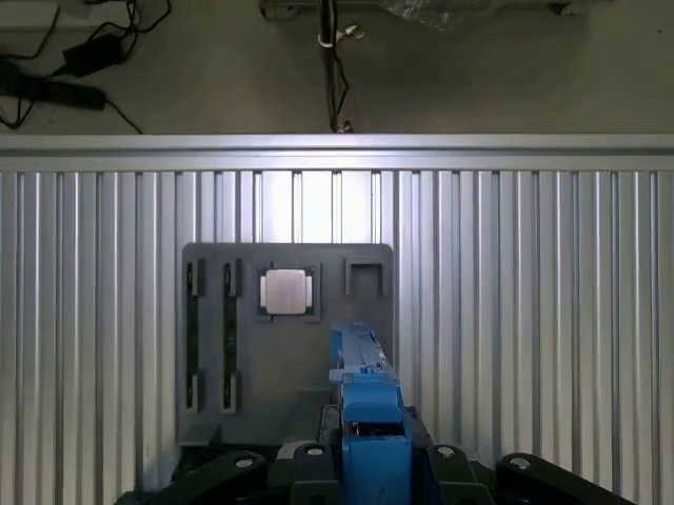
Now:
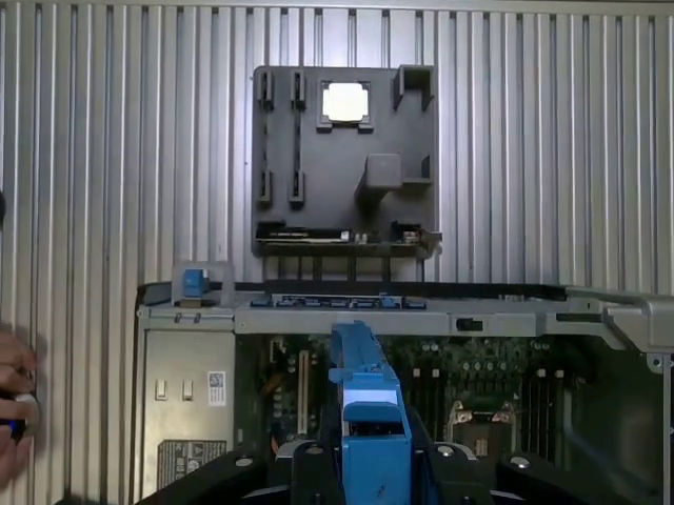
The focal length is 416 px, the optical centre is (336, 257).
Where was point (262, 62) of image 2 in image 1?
[193, 238]
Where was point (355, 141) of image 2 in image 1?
[299, 331]
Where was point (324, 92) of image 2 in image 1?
[262, 279]
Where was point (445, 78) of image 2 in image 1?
[407, 250]
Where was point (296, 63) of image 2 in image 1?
[232, 239]
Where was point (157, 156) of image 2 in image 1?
[76, 350]
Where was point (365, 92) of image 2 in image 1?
[310, 278]
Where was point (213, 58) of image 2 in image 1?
[138, 232]
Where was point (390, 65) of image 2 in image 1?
[342, 237]
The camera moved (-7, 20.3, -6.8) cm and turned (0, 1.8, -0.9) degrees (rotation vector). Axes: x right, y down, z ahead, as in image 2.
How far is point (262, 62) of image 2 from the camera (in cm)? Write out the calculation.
Match in image 1: (193, 238)
Lens distortion: small
Corrected for the turn = (193, 238) rotated by (0, -1.8, 0.9) degrees = (179, 235)
Disparity in y = 235 - 62 = 173 px
Pixels from centre = 235 - 257 = -22 px
Depth = (focal length * move down - pixels from centre * move ahead) / disparity = (416 * 20.3 - (-22) * (-6.8)) / 173 = (8444.8 - 149.6) / 173 = 8295.2 / 173 = 47.9 cm
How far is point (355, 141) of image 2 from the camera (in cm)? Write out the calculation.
Match in image 1: (299, 331)
Lens distortion: small
Corrected for the turn = (299, 331) rotated by (0, -1.8, 0.9) degrees = (285, 331)
Disparity in y = 331 - 141 = 190 px
Pixels from centre = 331 - 257 = 74 px
Depth = (focal length * move down - pixels from centre * move ahead) / disparity = (416 * 20.3 - 74 * (-6.8)) / 190 = (8444.8 - (-503.2)) / 190 = 8948 / 190 = 47.1 cm
